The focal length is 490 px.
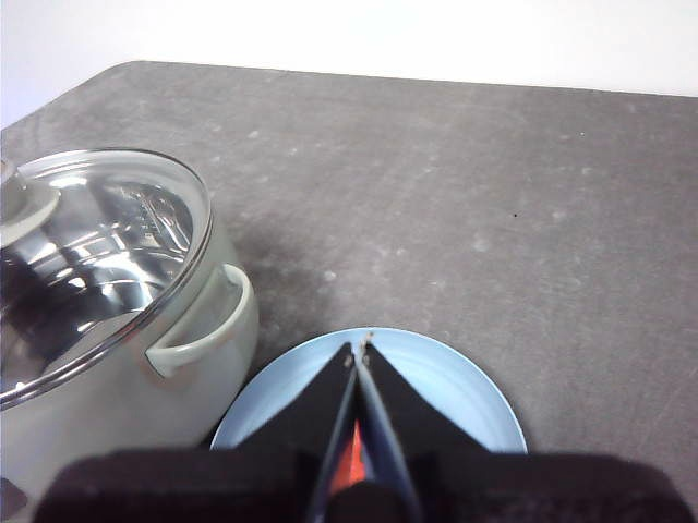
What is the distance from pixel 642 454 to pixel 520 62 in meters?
0.535

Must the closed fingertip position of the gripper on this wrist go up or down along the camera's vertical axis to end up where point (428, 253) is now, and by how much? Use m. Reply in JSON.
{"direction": "up", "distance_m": 0.032}

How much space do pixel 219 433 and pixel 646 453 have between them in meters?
0.275

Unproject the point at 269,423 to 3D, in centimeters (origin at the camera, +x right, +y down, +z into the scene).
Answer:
(-1.5, 2.9, 8.7)

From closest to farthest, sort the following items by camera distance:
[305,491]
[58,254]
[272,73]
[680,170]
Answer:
[305,491] < [58,254] < [680,170] < [272,73]

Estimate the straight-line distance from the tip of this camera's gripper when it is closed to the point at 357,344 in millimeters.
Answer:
246

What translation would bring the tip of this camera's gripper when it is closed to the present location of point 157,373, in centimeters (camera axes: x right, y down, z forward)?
(-11.1, 3.7, 14.0)

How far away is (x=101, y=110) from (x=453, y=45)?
55.3cm

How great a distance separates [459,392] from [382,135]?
0.383m

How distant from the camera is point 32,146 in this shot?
0.724m

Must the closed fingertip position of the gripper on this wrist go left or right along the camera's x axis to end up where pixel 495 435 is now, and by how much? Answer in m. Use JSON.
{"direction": "right", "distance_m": 0.090}

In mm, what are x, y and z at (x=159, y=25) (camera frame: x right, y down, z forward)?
(-349, -415, 872)

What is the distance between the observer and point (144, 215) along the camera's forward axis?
398 mm

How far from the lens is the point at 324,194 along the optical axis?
1.808 feet

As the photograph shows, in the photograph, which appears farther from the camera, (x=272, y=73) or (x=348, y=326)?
(x=272, y=73)

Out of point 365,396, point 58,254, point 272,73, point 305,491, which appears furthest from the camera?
point 272,73

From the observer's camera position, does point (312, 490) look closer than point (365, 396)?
Yes

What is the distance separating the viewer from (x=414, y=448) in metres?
0.079

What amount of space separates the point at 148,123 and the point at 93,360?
22.66 inches

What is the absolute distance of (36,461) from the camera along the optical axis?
25.6 centimetres

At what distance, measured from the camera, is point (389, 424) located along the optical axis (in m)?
0.086

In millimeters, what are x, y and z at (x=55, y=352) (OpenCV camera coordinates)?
(-255, 78, 417)

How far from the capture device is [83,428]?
0.260 meters

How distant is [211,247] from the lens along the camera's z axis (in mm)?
306

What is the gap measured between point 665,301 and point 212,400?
0.350m

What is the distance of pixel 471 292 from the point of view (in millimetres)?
423

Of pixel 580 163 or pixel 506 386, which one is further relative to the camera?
pixel 580 163
